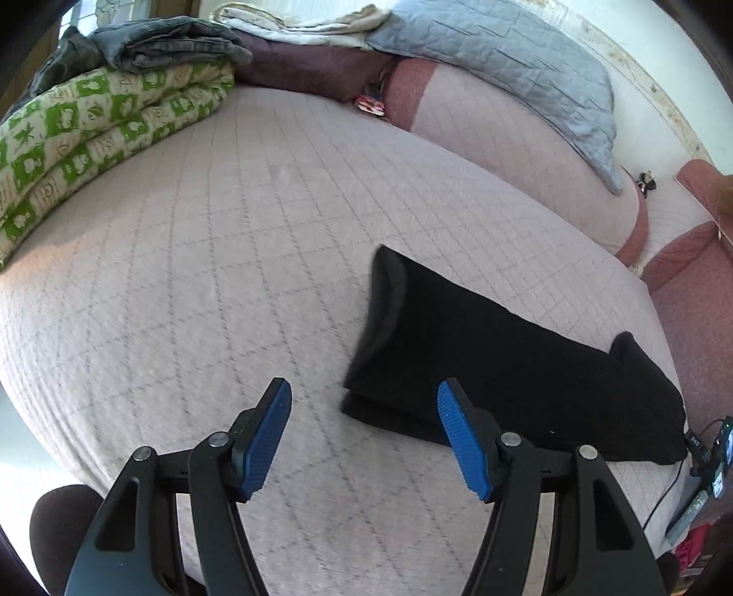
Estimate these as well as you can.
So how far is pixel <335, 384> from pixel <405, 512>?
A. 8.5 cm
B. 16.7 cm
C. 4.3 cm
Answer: A
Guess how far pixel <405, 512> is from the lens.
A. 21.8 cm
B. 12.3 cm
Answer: B
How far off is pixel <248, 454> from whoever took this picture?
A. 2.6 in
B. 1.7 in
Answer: A
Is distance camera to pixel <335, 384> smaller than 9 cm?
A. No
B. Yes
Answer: A
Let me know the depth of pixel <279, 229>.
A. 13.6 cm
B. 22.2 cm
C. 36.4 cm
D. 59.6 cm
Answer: B
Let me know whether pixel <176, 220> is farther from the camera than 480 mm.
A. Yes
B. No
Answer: B
